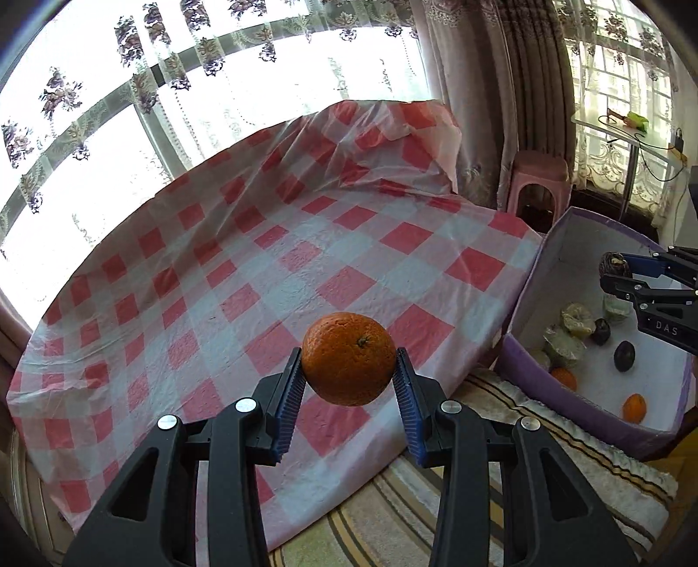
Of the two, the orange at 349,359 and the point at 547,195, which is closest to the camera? the orange at 349,359
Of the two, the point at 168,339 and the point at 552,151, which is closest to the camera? the point at 168,339
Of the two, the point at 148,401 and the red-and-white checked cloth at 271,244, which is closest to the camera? the point at 148,401
